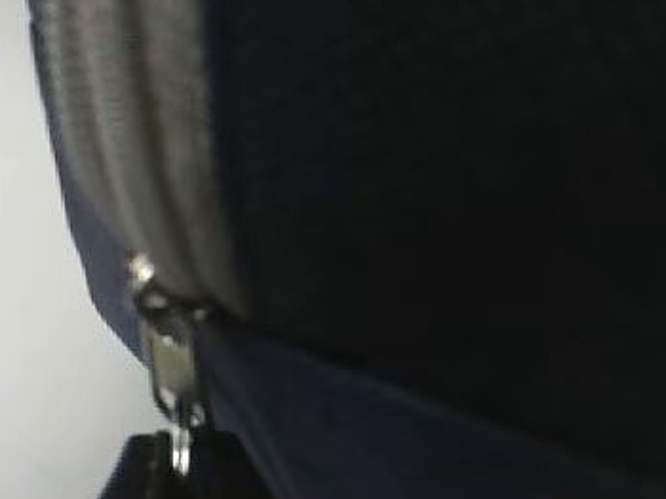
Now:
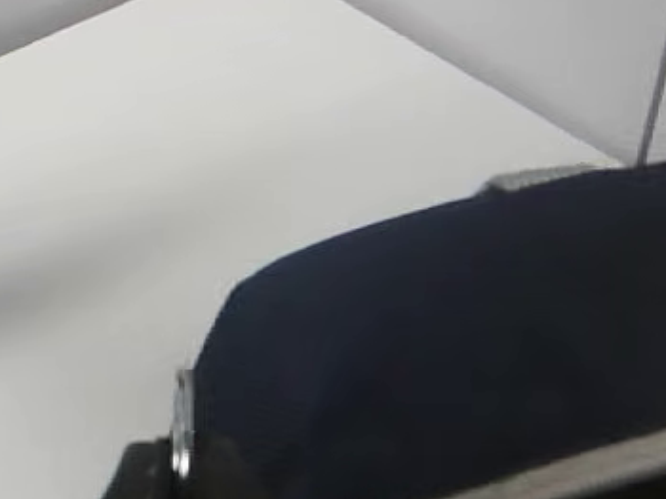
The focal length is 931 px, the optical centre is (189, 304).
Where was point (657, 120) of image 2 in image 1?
out of view
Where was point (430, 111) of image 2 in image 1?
out of view
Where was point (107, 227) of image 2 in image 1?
out of view
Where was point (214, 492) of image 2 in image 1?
on the gripper
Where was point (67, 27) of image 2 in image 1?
out of view
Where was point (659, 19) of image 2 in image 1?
out of view
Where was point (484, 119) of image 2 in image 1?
out of view
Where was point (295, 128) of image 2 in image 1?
out of view
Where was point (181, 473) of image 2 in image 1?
on the gripper
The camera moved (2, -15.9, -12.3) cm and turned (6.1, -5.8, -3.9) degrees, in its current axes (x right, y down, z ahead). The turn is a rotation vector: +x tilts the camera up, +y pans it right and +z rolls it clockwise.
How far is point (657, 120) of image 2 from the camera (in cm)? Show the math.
Match in image 1: out of view, so can't triangulate
Depth by eye ≈ 52.3 cm
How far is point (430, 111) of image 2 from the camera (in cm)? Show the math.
Match in image 1: out of view, so can't triangulate
Depth by eye ≈ 61.9 cm
